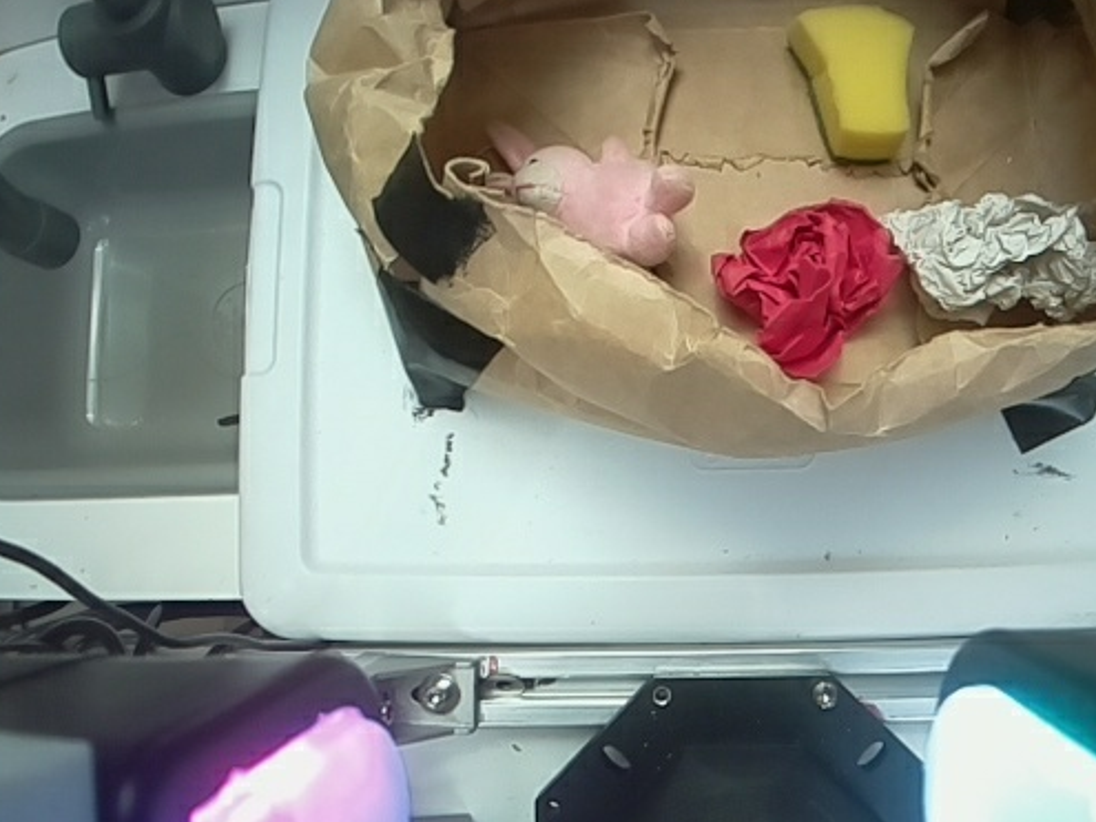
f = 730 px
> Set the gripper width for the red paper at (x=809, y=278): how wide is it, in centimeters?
around 5.7 cm
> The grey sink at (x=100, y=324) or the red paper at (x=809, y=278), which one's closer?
the red paper
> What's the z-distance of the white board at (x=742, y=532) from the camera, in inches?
around 11.1 in
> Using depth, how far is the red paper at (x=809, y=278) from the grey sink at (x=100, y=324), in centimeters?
around 31.2 cm
